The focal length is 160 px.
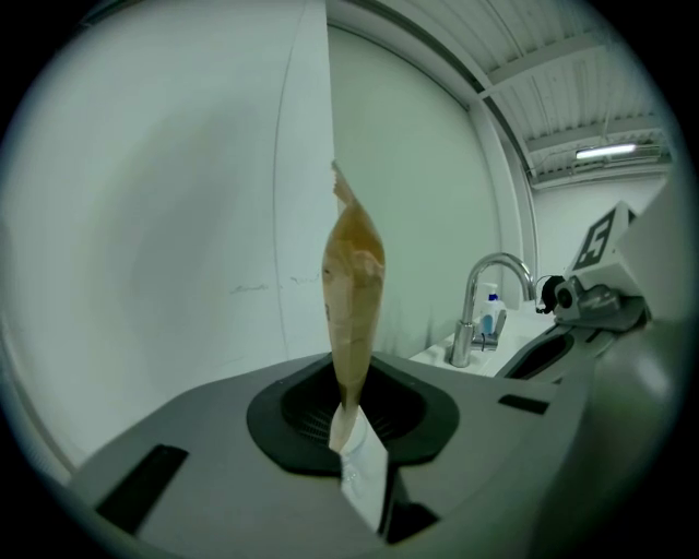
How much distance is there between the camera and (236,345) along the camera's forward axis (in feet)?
0.589

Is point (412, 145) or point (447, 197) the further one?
point (447, 197)

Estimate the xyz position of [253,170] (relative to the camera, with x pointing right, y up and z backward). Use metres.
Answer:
(-0.129, 0.143, -0.182)

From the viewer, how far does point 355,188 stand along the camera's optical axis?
41.5cm

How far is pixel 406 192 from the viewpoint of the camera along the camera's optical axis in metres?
0.503

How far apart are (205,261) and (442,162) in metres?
0.945

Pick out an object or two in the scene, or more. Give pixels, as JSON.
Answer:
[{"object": "tan paper sleeve", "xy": [353, 287]}]

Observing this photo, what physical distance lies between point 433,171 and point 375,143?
30.4cm

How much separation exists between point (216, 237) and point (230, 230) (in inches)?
0.77

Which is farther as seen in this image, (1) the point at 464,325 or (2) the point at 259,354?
(1) the point at 464,325

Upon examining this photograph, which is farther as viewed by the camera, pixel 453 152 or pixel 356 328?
pixel 453 152

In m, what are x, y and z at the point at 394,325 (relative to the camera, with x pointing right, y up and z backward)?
(0.138, -0.150, -0.473)

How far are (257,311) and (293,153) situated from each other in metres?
0.231

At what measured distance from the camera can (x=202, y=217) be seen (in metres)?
0.158

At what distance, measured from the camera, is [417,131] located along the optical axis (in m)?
0.557

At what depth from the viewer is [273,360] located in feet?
0.658

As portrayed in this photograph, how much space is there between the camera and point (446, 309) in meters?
0.599

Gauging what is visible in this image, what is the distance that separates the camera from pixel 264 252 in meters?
0.196
